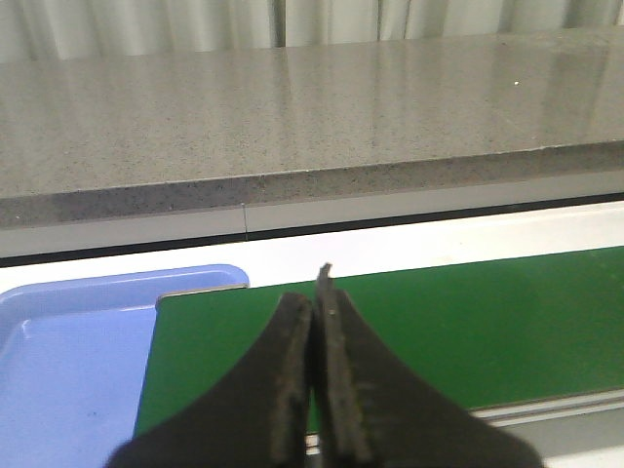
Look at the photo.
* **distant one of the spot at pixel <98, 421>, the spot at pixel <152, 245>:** the spot at pixel <152, 245>
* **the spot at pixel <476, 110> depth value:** 70.2 centimeters
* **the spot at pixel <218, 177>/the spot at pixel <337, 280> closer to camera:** the spot at pixel <337, 280>
